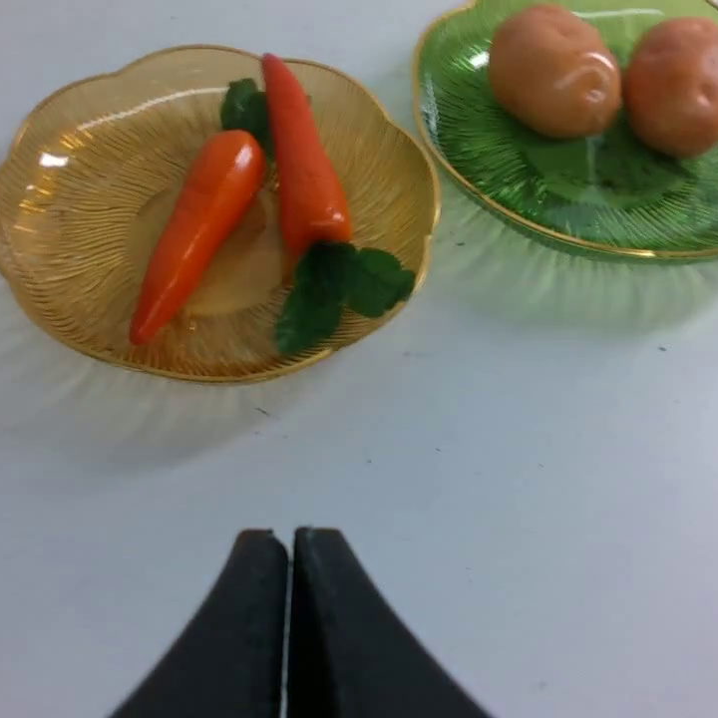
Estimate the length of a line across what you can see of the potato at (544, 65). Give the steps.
Actual size: about 8.6 cm
Opposite edges: (496, 33), (616, 113)
Size in pixels = sqrt((616 - 496)^2 + (113 - 33)^2) = 144 px
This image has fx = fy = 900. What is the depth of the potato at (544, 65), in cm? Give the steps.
Distance from the camera = focal length * actual size / size in pixels = 900 * 8.6 / 144 = 53.8 cm
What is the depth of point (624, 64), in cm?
59.4
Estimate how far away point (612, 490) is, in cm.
43.8
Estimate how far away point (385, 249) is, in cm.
49.8
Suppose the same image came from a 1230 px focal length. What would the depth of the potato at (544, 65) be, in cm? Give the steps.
Distance from the camera = focal length * actual size / size in pixels = 1230 * 8.6 / 144 = 73.5 cm
